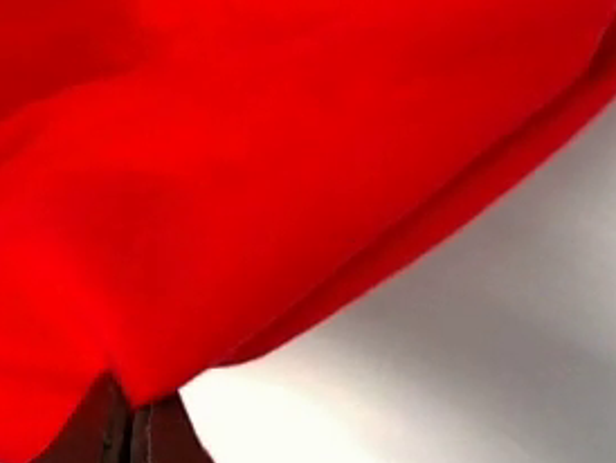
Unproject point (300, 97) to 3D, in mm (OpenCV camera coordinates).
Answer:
(-3, -36, 243)

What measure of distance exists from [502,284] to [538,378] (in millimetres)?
34

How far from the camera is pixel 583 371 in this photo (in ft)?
0.954

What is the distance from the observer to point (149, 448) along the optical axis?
102mm

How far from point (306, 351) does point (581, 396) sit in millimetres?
98

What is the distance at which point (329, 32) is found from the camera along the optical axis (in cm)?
24.7

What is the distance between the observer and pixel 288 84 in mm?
246

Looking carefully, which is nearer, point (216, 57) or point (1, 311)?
point (1, 311)

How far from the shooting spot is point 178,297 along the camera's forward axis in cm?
15.4

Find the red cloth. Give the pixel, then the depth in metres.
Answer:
[198, 77], 0.257 metres

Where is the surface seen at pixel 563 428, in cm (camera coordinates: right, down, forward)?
(8.3, 6.5, 29.9)

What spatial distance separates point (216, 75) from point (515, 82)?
81 mm

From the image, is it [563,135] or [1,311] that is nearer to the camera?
[1,311]

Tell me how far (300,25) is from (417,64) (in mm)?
38

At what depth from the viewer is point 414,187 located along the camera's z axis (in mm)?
233

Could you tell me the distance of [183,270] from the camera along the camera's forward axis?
0.537ft

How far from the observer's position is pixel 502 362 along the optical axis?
30.3 cm
